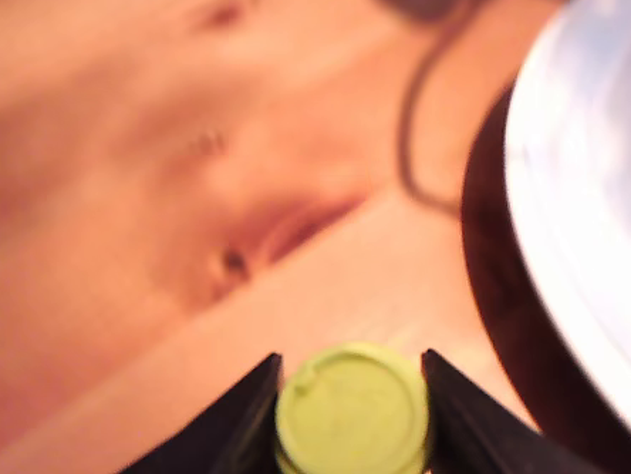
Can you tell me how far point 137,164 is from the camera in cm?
18.5

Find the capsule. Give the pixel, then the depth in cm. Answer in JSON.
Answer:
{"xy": [353, 422], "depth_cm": 11.0}

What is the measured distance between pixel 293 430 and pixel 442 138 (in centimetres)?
11.1

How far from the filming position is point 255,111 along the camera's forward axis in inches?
7.72

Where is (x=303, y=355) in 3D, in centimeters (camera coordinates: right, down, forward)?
(-0.3, 2.8, 15.5)

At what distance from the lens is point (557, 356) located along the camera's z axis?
0.154m

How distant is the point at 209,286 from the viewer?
0.164 m

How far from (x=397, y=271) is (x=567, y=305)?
0.044m

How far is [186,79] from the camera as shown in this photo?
20.3 centimetres

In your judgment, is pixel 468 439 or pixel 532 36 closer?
pixel 468 439

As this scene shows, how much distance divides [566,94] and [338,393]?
0.114m

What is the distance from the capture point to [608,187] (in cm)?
16.8

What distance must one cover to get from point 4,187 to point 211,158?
0.184 ft

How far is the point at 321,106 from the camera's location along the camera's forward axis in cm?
19.8

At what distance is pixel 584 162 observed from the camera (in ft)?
0.556

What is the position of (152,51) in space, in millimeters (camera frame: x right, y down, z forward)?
(-52, -60, 209)
